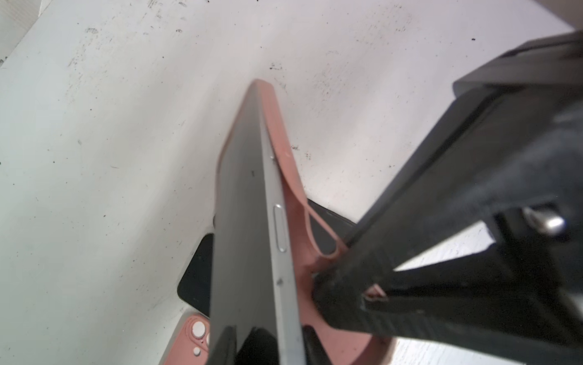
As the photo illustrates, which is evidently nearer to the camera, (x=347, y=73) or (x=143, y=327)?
(x=143, y=327)

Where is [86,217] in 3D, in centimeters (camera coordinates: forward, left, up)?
(31.1, 24.4, -3.9)

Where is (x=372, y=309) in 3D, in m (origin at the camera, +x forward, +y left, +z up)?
(0.090, -0.025, -0.037)

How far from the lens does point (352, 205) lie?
299 millimetres

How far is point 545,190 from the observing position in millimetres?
59

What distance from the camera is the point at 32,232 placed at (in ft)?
1.018

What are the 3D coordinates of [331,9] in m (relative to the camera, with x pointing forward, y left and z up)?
(0.354, -0.049, 0.202)

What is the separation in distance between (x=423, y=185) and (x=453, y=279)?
0.038m

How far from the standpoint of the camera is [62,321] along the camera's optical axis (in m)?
0.286

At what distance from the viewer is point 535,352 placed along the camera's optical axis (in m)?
0.074

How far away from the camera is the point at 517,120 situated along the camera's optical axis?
0.066 metres

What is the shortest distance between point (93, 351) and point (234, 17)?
40.2cm

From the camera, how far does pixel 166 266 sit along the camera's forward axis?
29.4 cm

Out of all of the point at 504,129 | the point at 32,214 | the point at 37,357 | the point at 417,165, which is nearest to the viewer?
the point at 504,129

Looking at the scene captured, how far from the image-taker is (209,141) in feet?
1.064

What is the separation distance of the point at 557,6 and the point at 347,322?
1.420 feet

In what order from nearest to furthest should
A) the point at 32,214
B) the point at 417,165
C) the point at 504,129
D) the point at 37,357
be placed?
1. the point at 504,129
2. the point at 417,165
3. the point at 37,357
4. the point at 32,214

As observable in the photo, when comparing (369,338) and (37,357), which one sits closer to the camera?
(369,338)

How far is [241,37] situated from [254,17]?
1.23 inches

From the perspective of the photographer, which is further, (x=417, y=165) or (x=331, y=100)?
(x=331, y=100)

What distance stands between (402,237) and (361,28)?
33.3 centimetres

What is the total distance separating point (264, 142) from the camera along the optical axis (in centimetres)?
11.7

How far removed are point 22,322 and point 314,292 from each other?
382mm
